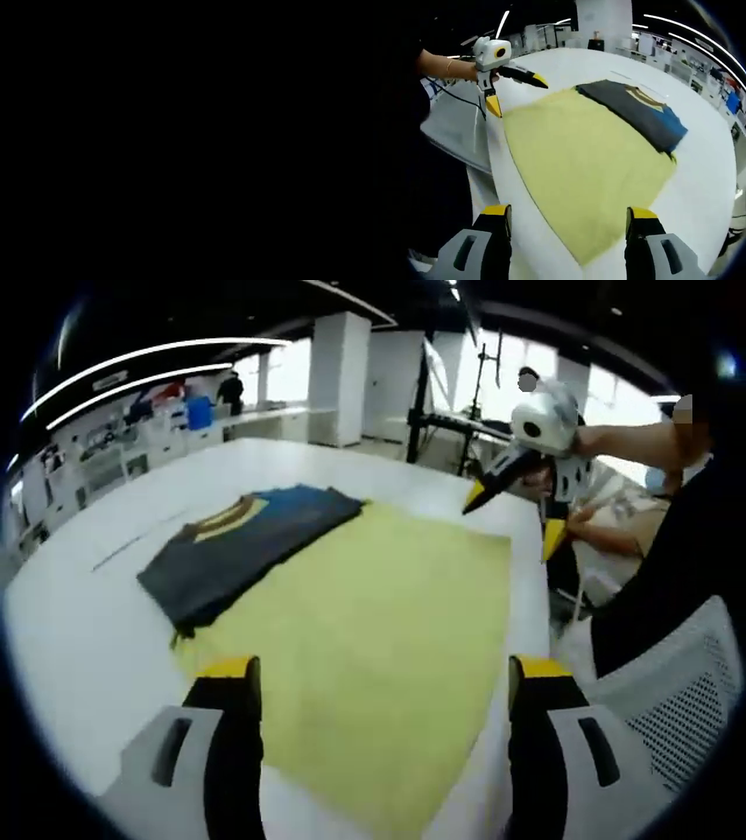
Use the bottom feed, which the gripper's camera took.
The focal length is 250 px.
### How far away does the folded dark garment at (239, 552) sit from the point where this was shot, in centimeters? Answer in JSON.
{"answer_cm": 25.7}

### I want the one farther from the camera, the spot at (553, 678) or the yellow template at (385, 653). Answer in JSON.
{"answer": "yellow template at (385, 653)"}

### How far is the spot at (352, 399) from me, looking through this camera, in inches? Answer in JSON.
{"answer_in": 148.8}

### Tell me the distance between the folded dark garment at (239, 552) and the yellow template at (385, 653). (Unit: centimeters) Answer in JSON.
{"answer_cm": 20.3}

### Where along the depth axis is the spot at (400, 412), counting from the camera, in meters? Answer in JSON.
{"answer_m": 4.304}

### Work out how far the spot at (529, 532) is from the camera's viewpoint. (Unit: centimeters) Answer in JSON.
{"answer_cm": 38.3}

